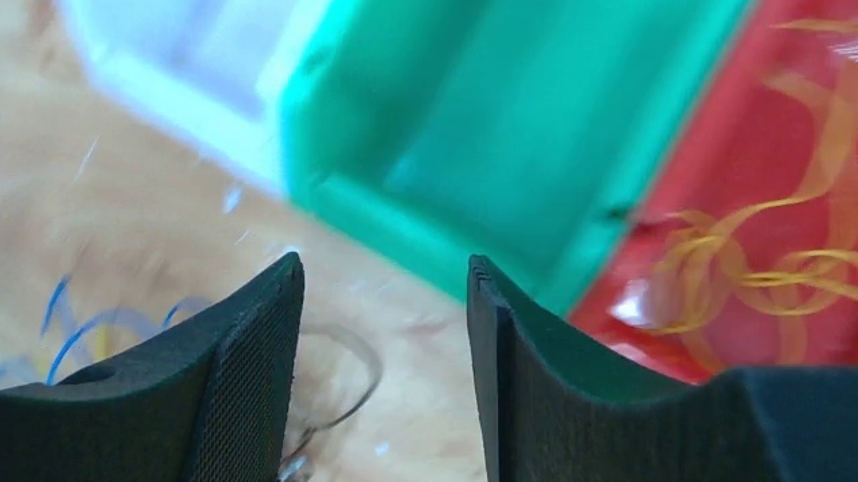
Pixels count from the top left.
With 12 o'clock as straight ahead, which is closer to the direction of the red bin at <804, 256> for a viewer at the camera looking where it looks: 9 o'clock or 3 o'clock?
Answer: 3 o'clock
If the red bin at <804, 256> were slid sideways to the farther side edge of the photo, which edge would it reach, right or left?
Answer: left
